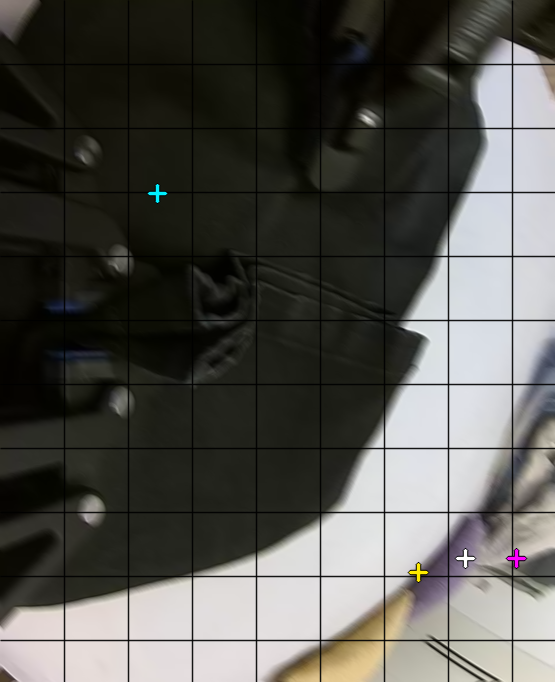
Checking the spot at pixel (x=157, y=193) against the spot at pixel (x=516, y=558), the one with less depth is the spot at pixel (x=157, y=193).
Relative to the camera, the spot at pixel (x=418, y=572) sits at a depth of 78cm.
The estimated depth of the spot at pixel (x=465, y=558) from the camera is 77cm.
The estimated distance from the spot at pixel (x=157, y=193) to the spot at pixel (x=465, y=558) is 109cm.
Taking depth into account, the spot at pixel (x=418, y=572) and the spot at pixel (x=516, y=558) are 55cm apart.
